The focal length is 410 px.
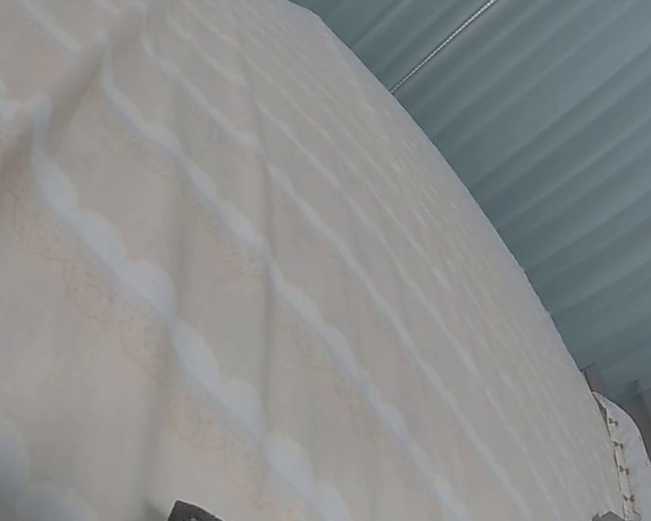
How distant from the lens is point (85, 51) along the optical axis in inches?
7.54

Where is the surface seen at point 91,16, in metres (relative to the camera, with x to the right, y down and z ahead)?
(-0.137, -0.165, 0.220)

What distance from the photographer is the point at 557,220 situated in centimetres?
142.6

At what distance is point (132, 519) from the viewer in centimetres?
8.9

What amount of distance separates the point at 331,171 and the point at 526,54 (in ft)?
4.104

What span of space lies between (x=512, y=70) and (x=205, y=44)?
1259 mm

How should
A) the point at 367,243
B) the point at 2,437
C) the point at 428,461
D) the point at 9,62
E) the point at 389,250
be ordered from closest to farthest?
the point at 2,437 < the point at 9,62 < the point at 428,461 < the point at 367,243 < the point at 389,250

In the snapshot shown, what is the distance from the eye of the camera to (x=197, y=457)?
0.117 m

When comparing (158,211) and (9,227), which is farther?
(158,211)

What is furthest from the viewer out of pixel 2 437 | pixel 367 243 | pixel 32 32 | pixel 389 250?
pixel 389 250

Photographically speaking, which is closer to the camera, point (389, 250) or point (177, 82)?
point (177, 82)

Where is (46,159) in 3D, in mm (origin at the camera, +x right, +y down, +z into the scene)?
(-102, -42, 132)

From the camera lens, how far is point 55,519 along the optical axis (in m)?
0.073

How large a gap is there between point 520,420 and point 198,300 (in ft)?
1.337

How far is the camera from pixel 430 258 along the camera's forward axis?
0.445m

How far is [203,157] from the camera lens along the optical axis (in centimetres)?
21.7

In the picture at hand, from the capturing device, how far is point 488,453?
1.010 feet

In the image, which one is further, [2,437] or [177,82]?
[177,82]

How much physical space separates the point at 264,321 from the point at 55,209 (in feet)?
0.324

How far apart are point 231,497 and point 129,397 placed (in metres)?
0.048

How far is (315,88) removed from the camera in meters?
0.510

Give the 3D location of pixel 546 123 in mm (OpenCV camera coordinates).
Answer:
(734, -451, 1320)

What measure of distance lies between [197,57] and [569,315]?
1.650m
